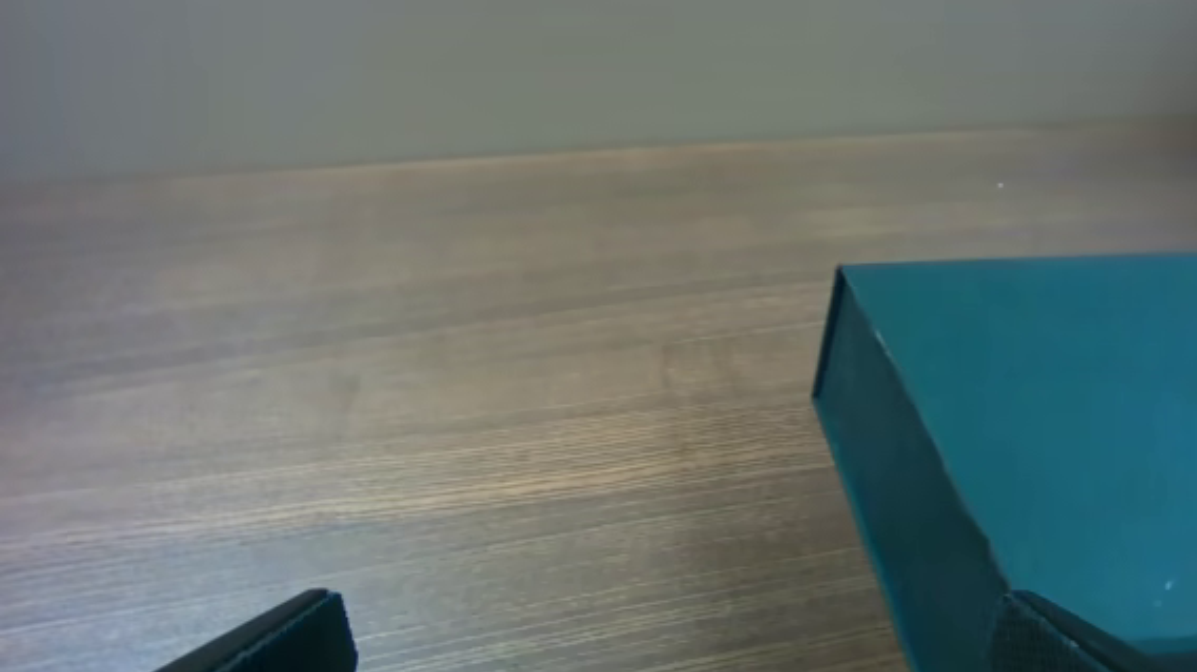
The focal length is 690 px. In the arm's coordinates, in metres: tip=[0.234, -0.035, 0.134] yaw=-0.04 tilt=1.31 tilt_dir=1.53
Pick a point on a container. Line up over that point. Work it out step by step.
Container: pixel (1115, 422)
Going straight down, the gripper lands: below the picture
Offset right in the picture ≈ 0.150 m
Offset up in the picture ≈ 0.113 m
Picture right, in the arm's axes = (cos(yaw), sin(yaw)) = (cos(-0.04), sin(-0.04)) = (0.999, -0.040)
Picture up, in the arm's axes = (-sin(yaw), cos(yaw)) = (0.040, 0.999)
Move = offset right × picture right + offset up × picture up = 0.150 × (0.999, -0.040) + 0.113 × (0.040, 0.999) = (0.154, 0.107) m
New position = tip + move = (0.234, -0.035) + (0.154, 0.107) = (0.388, 0.072) m
Length of the move = √(0.154² + 0.107²) = 0.188 m
Lined up before the move (within 0.02 m)? 0.188 ≥ 0.02, so no
